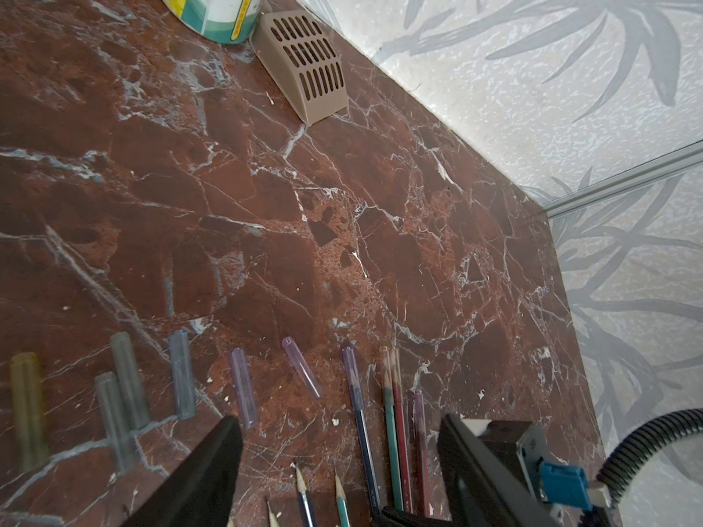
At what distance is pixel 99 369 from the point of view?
0.149m

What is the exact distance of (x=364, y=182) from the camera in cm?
33.0

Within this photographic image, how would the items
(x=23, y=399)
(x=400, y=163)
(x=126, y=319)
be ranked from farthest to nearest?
(x=400, y=163), (x=126, y=319), (x=23, y=399)

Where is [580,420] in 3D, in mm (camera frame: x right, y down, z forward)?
(400, 258, 536)

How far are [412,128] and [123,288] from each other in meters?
0.397

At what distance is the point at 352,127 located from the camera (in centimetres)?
34.2

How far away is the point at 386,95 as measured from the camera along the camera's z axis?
0.410 metres

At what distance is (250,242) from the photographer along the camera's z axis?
223 millimetres

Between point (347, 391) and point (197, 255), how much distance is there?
0.153m

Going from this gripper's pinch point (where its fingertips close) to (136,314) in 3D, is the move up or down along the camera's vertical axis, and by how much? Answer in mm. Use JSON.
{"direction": "up", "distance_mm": 22}

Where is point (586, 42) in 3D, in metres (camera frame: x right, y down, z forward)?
(0.338, -0.299, 0.439)

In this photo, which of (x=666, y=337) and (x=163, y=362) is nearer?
(x=163, y=362)

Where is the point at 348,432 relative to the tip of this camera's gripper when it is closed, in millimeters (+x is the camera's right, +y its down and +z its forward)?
(1, 75, 139)

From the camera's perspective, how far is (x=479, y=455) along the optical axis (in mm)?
76

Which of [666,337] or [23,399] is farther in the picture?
[666,337]

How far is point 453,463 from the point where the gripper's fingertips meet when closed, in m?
0.035

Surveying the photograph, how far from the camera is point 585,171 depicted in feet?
2.256

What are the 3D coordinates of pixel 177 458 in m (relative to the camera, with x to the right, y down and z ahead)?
(-0.097, 0.102, 0.160)

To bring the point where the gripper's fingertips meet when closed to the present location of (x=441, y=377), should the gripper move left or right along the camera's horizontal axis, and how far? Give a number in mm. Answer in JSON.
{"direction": "right", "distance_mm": 101}

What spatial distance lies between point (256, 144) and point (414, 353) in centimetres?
24.1

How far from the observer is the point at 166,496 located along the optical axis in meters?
0.062

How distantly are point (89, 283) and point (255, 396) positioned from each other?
0.116 meters

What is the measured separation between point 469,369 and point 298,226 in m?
0.263

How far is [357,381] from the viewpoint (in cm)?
25.1

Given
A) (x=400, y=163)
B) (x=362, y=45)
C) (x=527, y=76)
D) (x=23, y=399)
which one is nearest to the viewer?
(x=23, y=399)

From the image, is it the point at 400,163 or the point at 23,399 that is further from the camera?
the point at 400,163

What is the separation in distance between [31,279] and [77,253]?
22 mm
